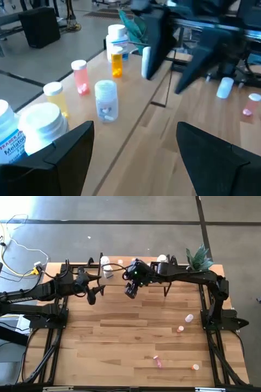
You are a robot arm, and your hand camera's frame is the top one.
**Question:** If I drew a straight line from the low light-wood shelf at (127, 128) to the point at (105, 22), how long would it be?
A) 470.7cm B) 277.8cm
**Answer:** A

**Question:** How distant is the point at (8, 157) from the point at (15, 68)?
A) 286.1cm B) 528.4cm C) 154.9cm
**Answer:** A

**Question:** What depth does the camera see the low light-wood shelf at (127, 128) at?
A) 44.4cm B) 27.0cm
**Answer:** B

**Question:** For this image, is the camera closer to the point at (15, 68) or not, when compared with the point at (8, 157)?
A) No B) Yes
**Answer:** A

